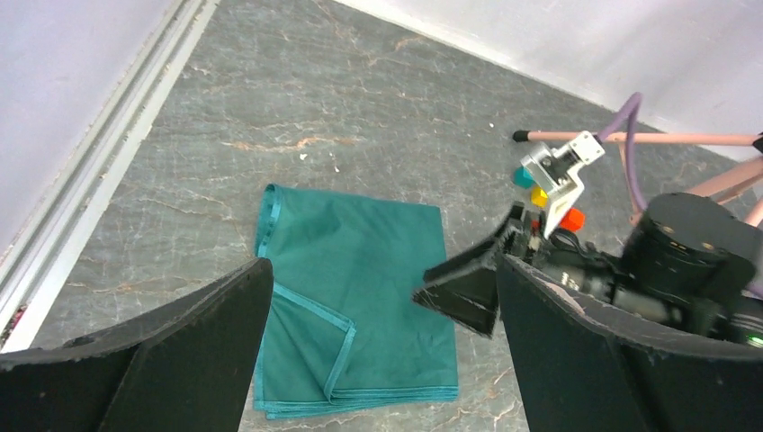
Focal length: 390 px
the cloth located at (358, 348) left/right of gripper: left
forward gripper travel left to the cloth (centimeters): 8
